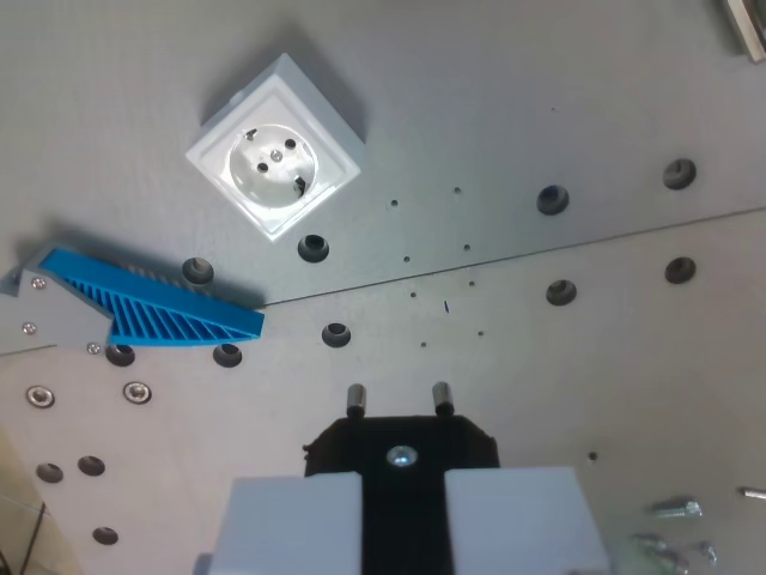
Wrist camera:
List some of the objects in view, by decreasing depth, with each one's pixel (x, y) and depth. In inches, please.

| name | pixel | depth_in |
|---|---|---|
| silver metal bolt | [705, 548] | 21.7 |
| silver metal bolt | [651, 543] | 21.5 |
| silver metal bolt | [684, 507] | 20.9 |
| silver metal bolt | [41, 397] | 18.7 |
| silver metal bolt | [137, 393] | 18.6 |
| white power socket | [278, 149] | 14.2 |

